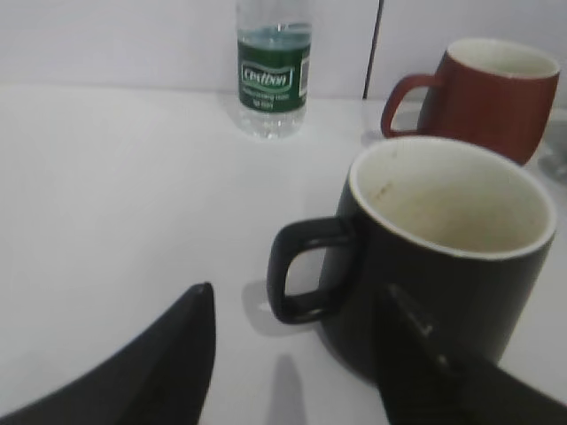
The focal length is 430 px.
- Sideways move to line up with the handle @ (307, 235), please. Measure in millimeters. No need to be exact. Leave out the unit. Count right as positive.
= 7
- What lateral offset do the fingertips have to make up to be aligned with the cup @ (489, 99), in millimeters? No need to be exact. Leave out the unit. Use signs: + is right.
= 137
- For the cup @ (489, 99), give the up-or-down offset from the gripper's boresight in the wrist image. Measure in millimeters. No need to be exact. Leave out the unit. Count up as positive.
= 28
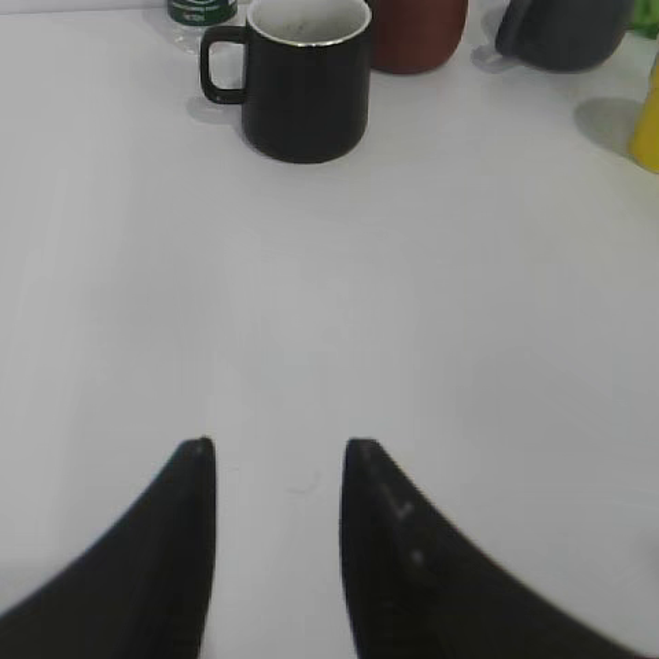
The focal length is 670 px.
- Sideways move to line up with the black cup @ (302, 96), please. Measure in millimeters. No need to be exact. Leave out the unit. Count right as positive.
= 22
- What lateral offset do the fingertips have to make up to be aligned with the handle @ (223, 33), in millimeters? No need to be exact. Leave out the unit. Count right as positive.
= -30
- For the black cup @ (302, 96), give the up-or-down offset from the gripper's boresight in the wrist image. Measure in millimeters. No need to be exact. Leave out the unit. Positive means up.
= 43
